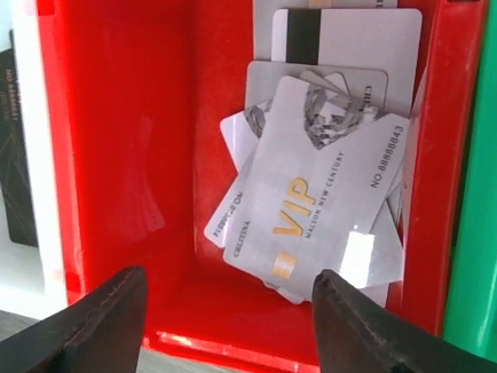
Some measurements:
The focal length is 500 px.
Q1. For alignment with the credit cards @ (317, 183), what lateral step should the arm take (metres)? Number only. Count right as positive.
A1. +0.036

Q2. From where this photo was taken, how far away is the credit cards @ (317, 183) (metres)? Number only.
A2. 0.199

